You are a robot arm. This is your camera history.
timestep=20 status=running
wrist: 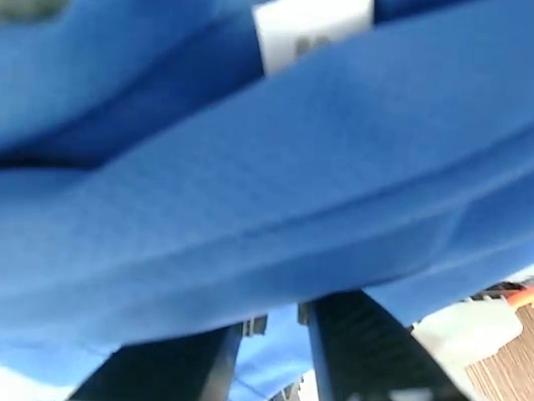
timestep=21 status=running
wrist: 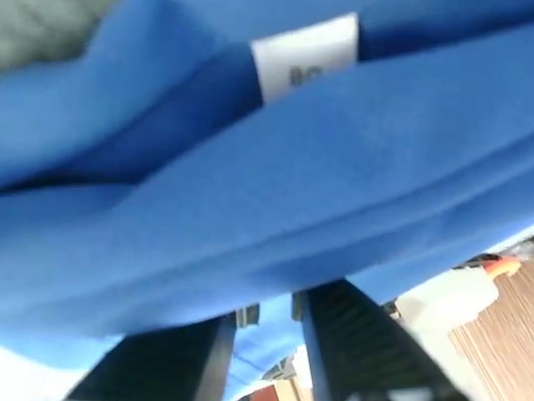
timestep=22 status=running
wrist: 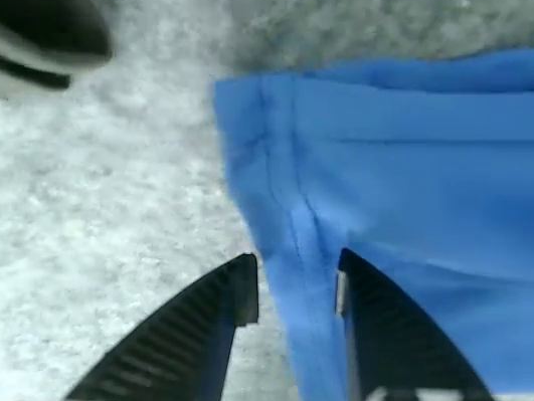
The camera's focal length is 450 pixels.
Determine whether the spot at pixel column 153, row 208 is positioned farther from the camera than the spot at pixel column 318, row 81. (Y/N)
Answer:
Y
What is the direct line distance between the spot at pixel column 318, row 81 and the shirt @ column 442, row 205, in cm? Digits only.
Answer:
4.6
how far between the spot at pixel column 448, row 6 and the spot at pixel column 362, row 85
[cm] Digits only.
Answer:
2.3
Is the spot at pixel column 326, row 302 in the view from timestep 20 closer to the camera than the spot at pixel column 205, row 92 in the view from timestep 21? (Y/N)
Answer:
N
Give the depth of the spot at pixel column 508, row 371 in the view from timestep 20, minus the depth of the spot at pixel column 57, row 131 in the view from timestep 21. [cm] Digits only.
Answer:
29.8
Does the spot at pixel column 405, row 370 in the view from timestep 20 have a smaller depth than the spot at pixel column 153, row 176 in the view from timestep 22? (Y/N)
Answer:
Y
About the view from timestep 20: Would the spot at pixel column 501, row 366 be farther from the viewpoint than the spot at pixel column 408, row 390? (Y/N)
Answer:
Y
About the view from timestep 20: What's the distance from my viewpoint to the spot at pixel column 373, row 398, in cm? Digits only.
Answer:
7.8
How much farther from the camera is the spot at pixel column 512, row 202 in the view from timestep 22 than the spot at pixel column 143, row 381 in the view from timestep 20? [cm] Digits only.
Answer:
2.7
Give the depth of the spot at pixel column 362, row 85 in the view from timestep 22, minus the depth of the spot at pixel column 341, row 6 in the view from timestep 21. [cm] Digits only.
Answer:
3.3
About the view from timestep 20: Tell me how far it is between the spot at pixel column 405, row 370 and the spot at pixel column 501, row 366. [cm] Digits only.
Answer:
34.4
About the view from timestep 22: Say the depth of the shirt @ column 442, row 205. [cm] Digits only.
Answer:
11.5
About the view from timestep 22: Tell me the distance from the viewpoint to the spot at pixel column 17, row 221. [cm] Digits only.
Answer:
14.1
